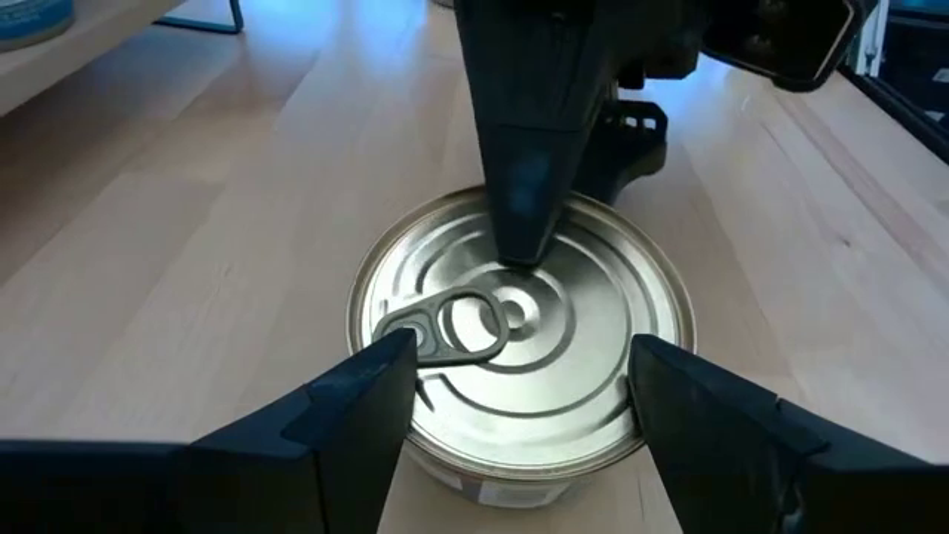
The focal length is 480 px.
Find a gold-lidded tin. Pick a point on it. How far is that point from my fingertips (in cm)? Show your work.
Where the fingertips would meet: at (523, 357), depth ≈ 11.0 cm
Gold-lidded tin: at (522, 417), depth ≈ 10.4 cm
Ahead = object depth − fingertip depth = 10.4 − 11.0 = -0.6 cm
Right of the fingertips ≈ -0.1 cm
Down from the fingertips ≈ 1.2 cm
Straight-line distance = √(ahead² + right² + down²) = √((-0.6)² + (-0.1)² + 1.2²) = 1.3 cm
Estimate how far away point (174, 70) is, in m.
0.238
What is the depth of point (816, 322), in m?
0.173
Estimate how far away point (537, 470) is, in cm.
9.8
